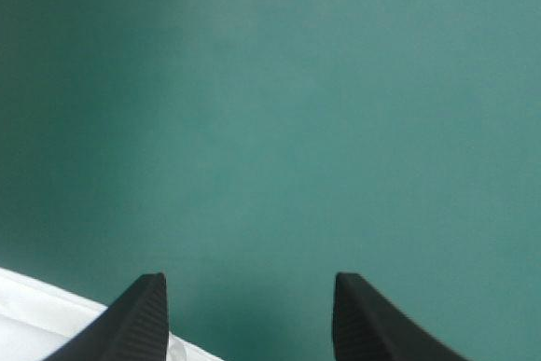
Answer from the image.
How far should you strafe to line up with the T-shirt @ <9, 329>?
left by 11.5 cm
How far must you still advance to be level with the T-shirt @ <9, 329>?
8.5 cm
Based on the wrist camera, what up or down move of the end effector aligns it with the T-shirt @ <9, 329>?
down by 7.3 cm
